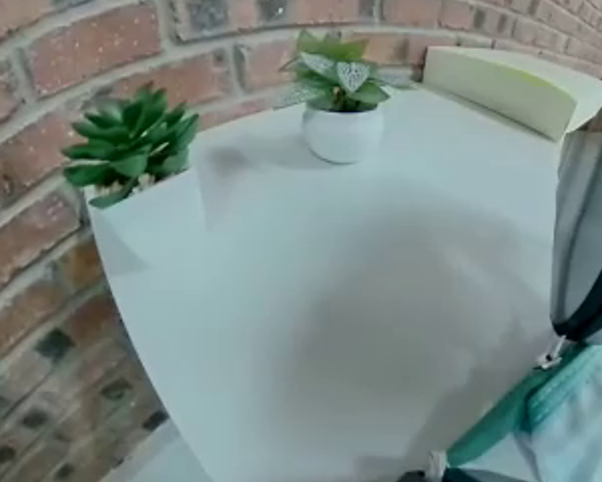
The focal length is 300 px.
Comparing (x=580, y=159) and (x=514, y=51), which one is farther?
(x=514, y=51)

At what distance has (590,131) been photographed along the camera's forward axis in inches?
3.08

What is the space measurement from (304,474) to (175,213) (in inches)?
5.82

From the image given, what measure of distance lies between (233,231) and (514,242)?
0.180 meters

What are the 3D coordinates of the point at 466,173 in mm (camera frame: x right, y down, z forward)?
(132, -63, 233)

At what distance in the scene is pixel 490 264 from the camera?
154 mm

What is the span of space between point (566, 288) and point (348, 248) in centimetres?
11.8

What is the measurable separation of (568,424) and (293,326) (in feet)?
0.415

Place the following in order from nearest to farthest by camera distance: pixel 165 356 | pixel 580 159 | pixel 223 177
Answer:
pixel 580 159 < pixel 165 356 < pixel 223 177

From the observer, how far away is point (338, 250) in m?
0.177

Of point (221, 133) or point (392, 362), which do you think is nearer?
point (392, 362)

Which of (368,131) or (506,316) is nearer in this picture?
(506,316)

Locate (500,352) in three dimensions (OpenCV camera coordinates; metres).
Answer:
(0.089, 0.049, 0.111)

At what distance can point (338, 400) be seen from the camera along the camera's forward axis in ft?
0.367

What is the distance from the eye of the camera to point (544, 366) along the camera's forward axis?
0.087 m

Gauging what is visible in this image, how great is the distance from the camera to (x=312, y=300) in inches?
6.01

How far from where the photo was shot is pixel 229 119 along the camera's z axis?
35.0 cm

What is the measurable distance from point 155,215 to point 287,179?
10.0 cm

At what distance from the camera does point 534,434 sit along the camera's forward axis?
0.226 ft

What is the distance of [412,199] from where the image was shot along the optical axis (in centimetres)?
20.8

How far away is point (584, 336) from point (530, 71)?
0.408m

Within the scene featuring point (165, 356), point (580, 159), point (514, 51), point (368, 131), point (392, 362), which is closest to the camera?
point (580, 159)

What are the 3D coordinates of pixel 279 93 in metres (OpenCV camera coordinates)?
(-0.031, -0.167, 0.363)
